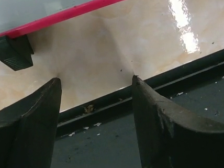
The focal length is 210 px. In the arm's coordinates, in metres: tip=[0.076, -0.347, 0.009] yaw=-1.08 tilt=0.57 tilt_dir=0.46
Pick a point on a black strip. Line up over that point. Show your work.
Black strip: pixel (185, 102)
Going straight down, the gripper lands at: (95, 81)
Gap right in the picture: about 0.068 m
Gap up in the picture: about -0.016 m
Picture right, in the arm's axes = (cos(yaw), sin(yaw)) = (cos(-1.08), sin(-1.08)) = (0.471, -0.882)
Picture up, in the arm's axes = (-sin(yaw), cos(yaw)) = (0.882, 0.471)
Move = gap right * picture right + gap up * picture up = 0.068 * (0.471, -0.882) + (-0.016) * (0.882, 0.471) = (0.018, -0.068) m
New position = tip + move = (0.076, -0.347) + (0.018, -0.068) = (0.094, -0.415) m
Length of the move = sqrt(0.018^2 + (-0.068)^2) = 0.070 m
Already lined up (within 0.02 m)? 0.070 >= 0.02, so no
